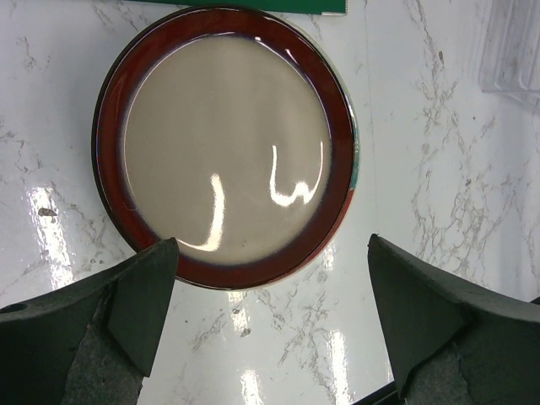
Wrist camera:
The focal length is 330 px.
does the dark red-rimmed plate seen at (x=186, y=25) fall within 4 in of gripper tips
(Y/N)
N.
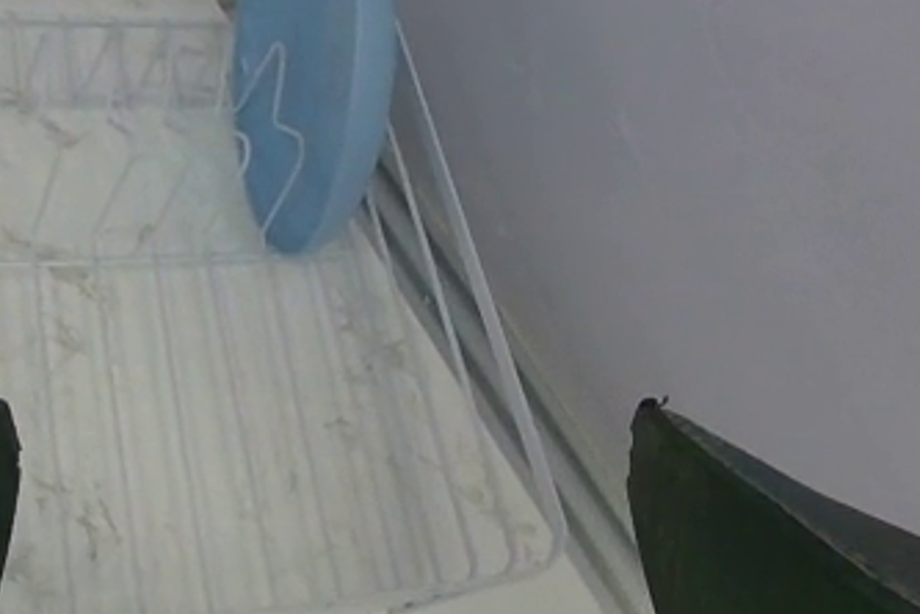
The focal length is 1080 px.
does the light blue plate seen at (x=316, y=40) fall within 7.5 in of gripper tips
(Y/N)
N.
